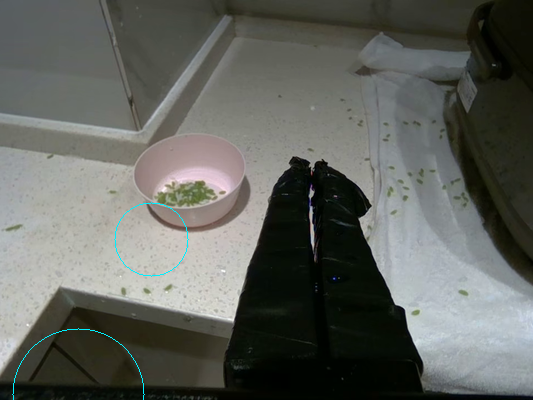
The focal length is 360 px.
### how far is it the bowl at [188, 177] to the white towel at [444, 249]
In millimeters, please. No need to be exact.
301

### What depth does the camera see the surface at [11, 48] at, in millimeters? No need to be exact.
392

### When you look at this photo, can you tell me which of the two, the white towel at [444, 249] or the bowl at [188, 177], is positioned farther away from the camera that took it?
bowl

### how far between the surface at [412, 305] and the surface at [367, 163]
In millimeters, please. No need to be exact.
204

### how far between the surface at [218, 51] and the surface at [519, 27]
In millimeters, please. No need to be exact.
466

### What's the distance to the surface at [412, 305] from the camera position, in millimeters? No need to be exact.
332

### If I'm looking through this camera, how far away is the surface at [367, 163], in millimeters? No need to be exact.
475

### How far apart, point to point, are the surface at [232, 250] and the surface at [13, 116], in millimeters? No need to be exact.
333

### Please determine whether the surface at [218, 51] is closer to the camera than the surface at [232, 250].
no

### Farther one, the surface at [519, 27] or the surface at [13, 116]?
surface at [13, 116]

